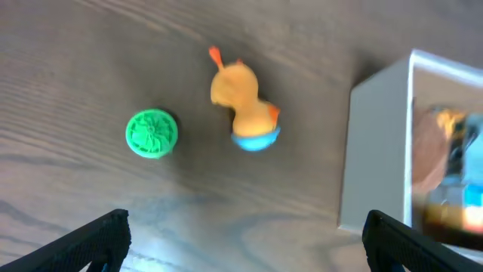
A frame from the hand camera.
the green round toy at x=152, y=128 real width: 0.052 meters.
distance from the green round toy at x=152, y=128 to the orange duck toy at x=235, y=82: 0.099 meters.
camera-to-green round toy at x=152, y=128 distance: 0.252 meters.
